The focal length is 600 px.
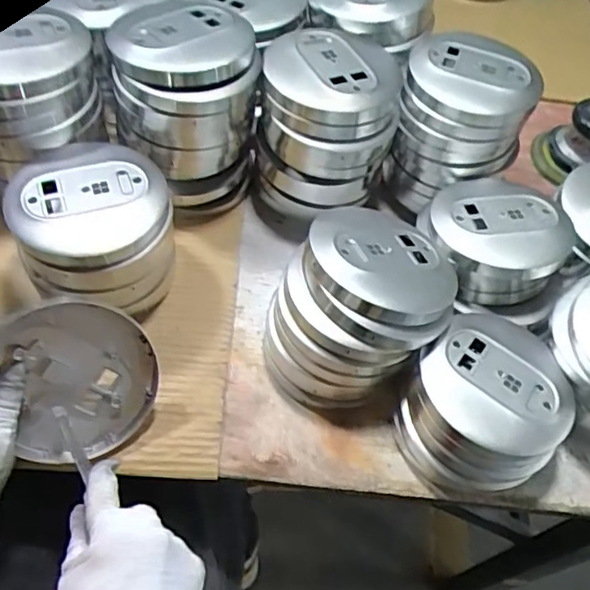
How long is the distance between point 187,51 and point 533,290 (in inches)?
15.53

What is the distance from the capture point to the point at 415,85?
598mm

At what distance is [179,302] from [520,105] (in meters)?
0.396

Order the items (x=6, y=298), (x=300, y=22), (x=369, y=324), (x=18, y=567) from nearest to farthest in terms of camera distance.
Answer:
(x=369, y=324)
(x=18, y=567)
(x=6, y=298)
(x=300, y=22)

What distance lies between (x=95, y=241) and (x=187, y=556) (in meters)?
0.258

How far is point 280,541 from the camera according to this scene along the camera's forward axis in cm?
110.3

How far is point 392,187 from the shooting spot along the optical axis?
0.726 meters

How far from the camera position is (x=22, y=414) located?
479 millimetres

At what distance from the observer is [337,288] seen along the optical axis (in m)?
0.487

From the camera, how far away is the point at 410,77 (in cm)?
60.1

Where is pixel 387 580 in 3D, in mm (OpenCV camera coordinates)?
(172, 531, 1113)

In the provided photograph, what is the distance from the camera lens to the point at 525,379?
1.672 ft

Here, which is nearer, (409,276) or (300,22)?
(409,276)

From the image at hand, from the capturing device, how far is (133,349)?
50.7cm

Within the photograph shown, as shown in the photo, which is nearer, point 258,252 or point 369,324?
point 369,324

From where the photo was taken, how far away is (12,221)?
49.9 cm

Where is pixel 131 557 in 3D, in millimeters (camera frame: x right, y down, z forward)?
(-101, 162, 372)

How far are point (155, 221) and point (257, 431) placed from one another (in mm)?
208

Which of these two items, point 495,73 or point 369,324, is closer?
point 369,324

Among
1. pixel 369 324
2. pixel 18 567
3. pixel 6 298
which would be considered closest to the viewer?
pixel 369 324

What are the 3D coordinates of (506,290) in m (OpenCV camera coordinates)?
(0.201, -0.004, 0.566)

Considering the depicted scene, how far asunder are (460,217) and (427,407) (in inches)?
7.47

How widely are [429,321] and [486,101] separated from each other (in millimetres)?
250
